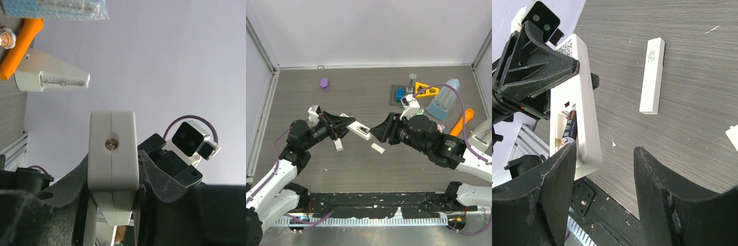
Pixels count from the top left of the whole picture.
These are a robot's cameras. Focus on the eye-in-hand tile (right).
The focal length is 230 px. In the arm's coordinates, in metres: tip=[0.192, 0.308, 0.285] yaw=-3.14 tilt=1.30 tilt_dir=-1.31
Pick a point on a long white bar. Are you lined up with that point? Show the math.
Long white bar: pixel (652, 74)
Spot straight below the gripper: (723, 178)
Offset right in the picture: about -0.093 m
Offset up in the picture: about 0.199 m
Picture right, in the arm's axes = (cos(yaw), sin(yaw)) = (cos(-3.14), sin(-3.14)) = (-1.000, -0.002)
Picture up, in the arm's axes = (-sin(yaw), cos(yaw)) = (0.002, -1.000)
Move = offset right * picture right + offset up * picture up = -0.093 * (-1.000, -0.002) + 0.199 * (0.002, -1.000) = (0.093, -0.199) m
New position = tip + move = (0.192, 0.308) + (0.093, -0.199) = (0.285, 0.109) m
Length of the move = sqrt(0.093^2 + (-0.199)^2) = 0.220 m
Lined up (within 0.02 m)? 0.220 >= 0.02, so no
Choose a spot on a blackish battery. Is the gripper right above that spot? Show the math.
Blackish battery: pixel (570, 127)
Spot straight below the gripper: (723, 178)
Offset right in the picture: about -0.028 m
Offset up in the picture: about 0.021 m
Picture right, in the arm's axes = (cos(yaw), sin(yaw)) = (cos(-3.14), sin(-3.14)) = (-1.000, -0.002)
Picture up, in the arm's axes = (-sin(yaw), cos(yaw)) = (0.002, -1.000)
Move = offset right * picture right + offset up * picture up = -0.028 * (-1.000, -0.002) + 0.021 * (0.002, -1.000) = (0.028, -0.021) m
New position = tip + move = (0.192, 0.308) + (0.028, -0.021) = (0.220, 0.287) m
Length of the move = sqrt(0.028^2 + (-0.021)^2) = 0.035 m
Lined up (within 0.02 m)? 0.035 >= 0.02, so no
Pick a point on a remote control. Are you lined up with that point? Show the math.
Remote control: pixel (583, 99)
Spot straight below the gripper: (723, 178)
Offset right in the picture: about -0.023 m
Offset up in the picture: about 0.044 m
Picture right, in the arm's axes = (cos(yaw), sin(yaw)) = (cos(-3.14), sin(-3.14)) = (-1.000, -0.002)
Picture up, in the arm's axes = (-sin(yaw), cos(yaw)) = (0.002, -1.000)
Move = offset right * picture right + offset up * picture up = -0.023 * (-1.000, -0.002) + 0.044 * (0.002, -1.000) = (0.023, -0.044) m
New position = tip + move = (0.192, 0.308) + (0.023, -0.044) = (0.215, 0.264) m
Length of the move = sqrt(0.023^2 + (-0.044)^2) = 0.050 m
Lined up (within 0.02 m)? 0.050 >= 0.02, so no
